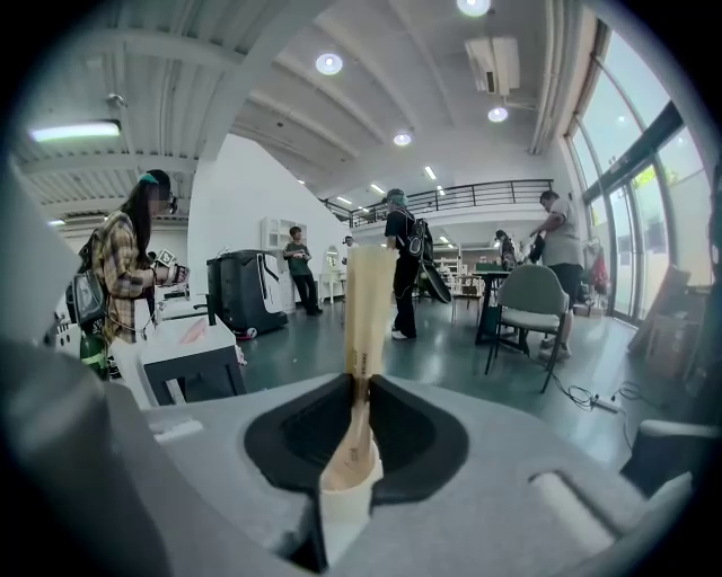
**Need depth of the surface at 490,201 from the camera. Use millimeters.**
4250 millimeters

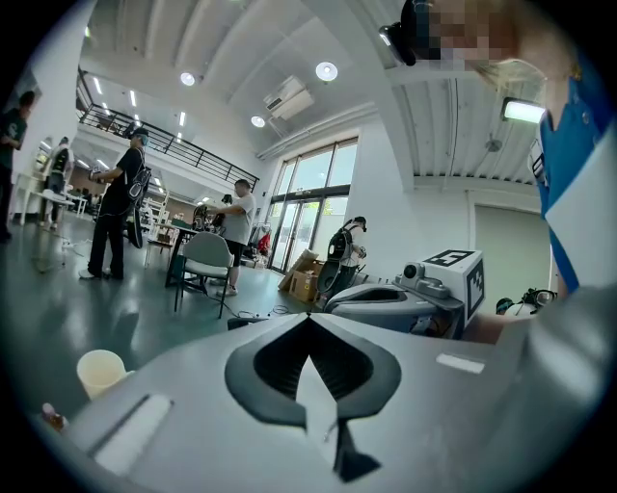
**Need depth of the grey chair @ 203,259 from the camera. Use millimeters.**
1095 millimeters

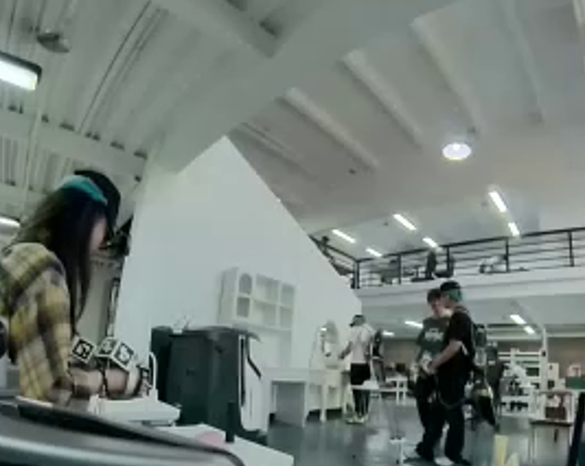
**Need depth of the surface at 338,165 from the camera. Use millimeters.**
8588 millimeters

